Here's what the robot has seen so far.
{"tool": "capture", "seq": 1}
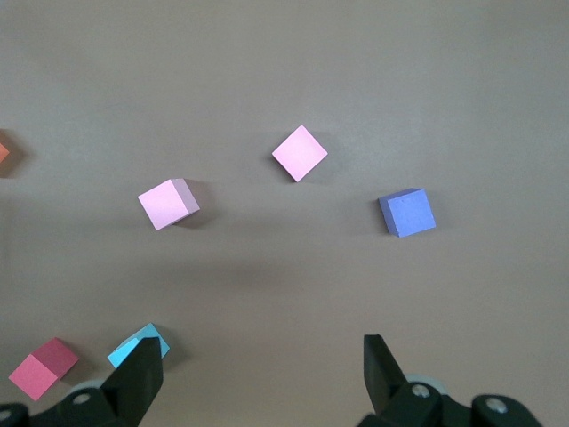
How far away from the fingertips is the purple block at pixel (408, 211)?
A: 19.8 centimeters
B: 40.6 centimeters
B
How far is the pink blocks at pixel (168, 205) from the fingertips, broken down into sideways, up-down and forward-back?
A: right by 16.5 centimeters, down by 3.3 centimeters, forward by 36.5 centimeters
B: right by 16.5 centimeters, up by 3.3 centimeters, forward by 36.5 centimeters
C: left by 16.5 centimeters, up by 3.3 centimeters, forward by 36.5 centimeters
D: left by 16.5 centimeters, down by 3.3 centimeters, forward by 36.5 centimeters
C
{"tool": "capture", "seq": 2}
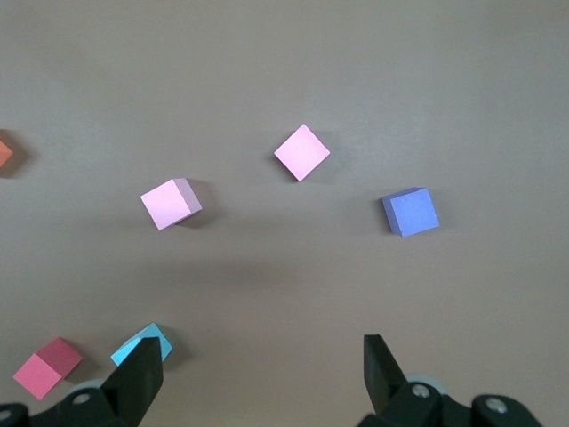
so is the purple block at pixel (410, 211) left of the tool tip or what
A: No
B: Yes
A
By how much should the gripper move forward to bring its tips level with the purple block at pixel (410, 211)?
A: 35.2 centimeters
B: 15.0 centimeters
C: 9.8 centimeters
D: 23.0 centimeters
A
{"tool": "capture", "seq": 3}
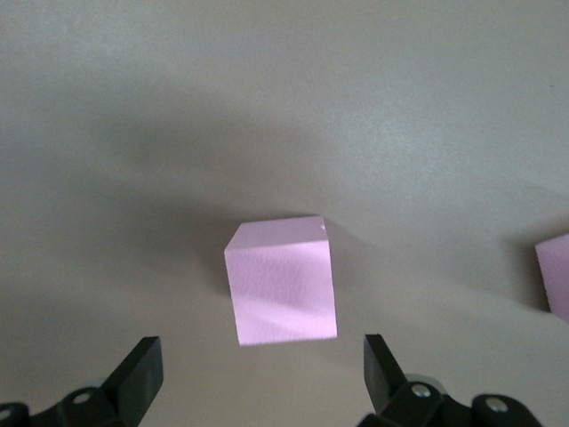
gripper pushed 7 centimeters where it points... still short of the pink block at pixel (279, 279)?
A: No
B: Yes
A
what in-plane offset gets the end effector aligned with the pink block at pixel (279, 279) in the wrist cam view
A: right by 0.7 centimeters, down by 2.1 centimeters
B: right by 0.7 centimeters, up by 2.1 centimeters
B
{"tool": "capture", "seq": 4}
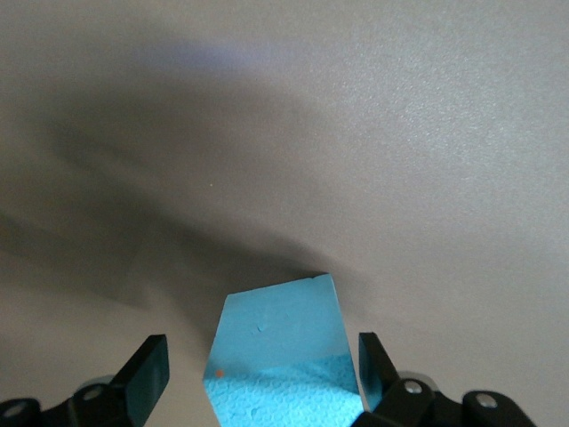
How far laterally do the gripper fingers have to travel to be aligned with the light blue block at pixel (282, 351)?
Right by 0.9 centimeters.
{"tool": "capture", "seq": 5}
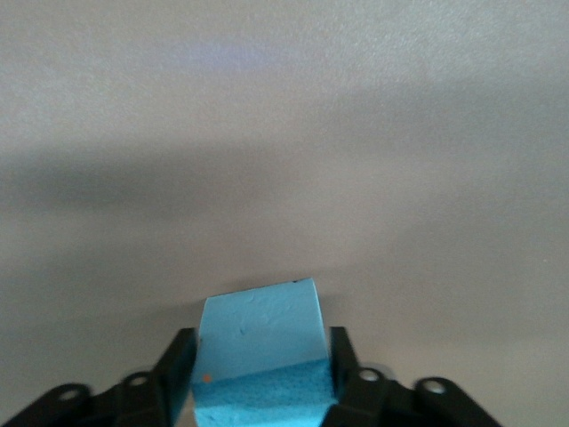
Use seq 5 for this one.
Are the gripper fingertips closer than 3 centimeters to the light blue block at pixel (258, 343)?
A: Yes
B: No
A
